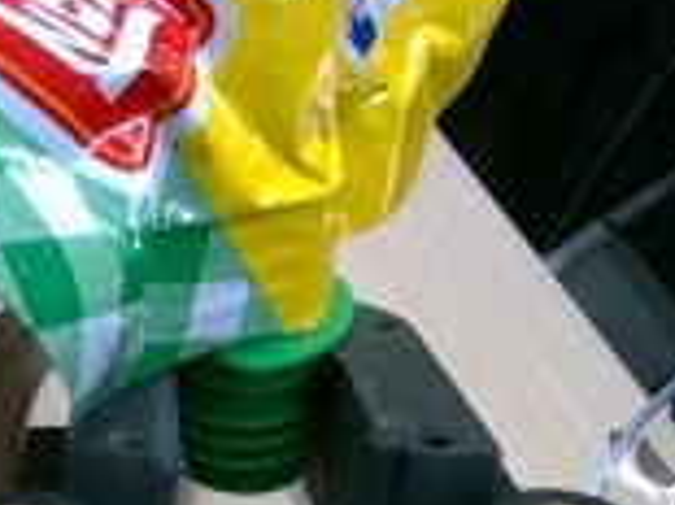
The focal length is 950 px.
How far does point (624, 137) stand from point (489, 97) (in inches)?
10.86

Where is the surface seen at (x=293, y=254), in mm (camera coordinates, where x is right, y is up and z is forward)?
(-4, 0, 86)

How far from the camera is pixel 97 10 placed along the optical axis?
69mm

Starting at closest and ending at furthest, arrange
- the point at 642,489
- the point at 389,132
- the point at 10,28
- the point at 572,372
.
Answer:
1. the point at 10,28
2. the point at 389,132
3. the point at 642,489
4. the point at 572,372

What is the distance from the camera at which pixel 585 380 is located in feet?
1.676

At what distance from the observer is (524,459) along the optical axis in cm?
40.6

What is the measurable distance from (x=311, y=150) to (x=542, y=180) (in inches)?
77.95

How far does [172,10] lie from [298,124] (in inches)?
0.55

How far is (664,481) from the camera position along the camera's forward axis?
0.147 m

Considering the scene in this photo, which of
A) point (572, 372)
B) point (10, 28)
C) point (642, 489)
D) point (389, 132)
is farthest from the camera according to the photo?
point (572, 372)

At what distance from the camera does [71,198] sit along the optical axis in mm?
71

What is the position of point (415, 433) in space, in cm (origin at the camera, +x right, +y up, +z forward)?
(0.6, -1.6, 8.3)

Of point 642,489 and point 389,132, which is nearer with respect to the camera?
point 389,132

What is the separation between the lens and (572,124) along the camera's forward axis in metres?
1.981

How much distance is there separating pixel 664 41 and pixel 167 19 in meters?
1.913

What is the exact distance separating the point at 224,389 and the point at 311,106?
3.1 centimetres

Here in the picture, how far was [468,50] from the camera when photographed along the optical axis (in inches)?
3.82

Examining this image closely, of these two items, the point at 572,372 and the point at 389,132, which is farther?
the point at 572,372

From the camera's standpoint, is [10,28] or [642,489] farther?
[642,489]

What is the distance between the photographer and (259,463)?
10.4 centimetres

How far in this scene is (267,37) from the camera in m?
0.076

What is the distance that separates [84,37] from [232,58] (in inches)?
0.49

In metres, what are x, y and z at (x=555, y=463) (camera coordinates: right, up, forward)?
(0.091, -0.091, 0.424)
